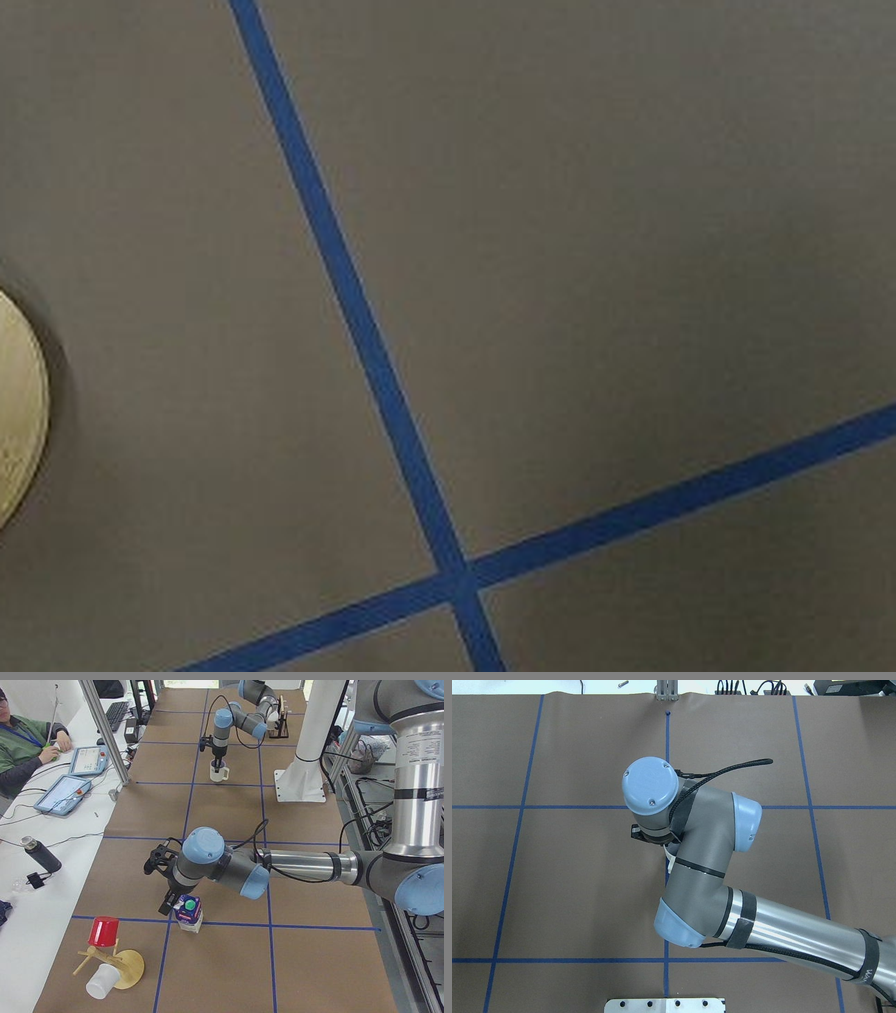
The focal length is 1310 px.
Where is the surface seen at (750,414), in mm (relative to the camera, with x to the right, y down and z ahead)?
(103, 26, 466)

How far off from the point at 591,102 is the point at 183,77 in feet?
0.522

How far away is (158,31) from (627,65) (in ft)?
0.609

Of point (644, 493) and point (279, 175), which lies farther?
point (279, 175)

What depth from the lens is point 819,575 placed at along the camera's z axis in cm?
45.1

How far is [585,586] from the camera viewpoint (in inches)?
17.78

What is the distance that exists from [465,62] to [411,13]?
31 mm

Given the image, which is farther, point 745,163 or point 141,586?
point 745,163

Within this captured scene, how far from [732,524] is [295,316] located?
0.166m

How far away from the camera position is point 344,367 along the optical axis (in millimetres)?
473

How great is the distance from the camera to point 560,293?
478 mm

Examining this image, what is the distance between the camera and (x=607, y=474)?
0.461 meters

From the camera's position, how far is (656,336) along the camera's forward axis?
47.4 centimetres

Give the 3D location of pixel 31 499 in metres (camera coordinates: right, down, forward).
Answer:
(-0.148, 0.058, 0.461)

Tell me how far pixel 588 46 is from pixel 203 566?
0.792 ft

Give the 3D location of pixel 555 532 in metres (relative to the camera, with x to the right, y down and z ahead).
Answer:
(0.035, 0.066, 0.456)

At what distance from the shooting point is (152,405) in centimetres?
46.9

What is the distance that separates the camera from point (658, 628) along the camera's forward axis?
44.7 cm

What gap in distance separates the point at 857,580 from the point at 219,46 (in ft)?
0.988

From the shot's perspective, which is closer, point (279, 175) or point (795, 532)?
point (795, 532)

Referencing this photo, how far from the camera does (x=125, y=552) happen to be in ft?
1.496
